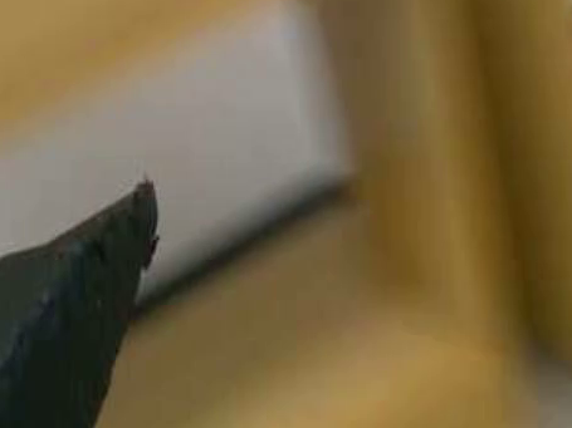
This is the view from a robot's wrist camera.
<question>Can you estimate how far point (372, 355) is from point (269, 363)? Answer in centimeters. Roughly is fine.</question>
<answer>13 centimeters</answer>
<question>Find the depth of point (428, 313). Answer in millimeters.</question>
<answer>660 millimeters</answer>
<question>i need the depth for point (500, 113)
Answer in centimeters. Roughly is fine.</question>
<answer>59 centimeters</answer>
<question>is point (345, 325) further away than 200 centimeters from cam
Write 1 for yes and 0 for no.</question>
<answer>0</answer>
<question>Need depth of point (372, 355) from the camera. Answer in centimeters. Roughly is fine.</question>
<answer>64 centimeters</answer>
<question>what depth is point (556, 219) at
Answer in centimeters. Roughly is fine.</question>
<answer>56 centimeters</answer>
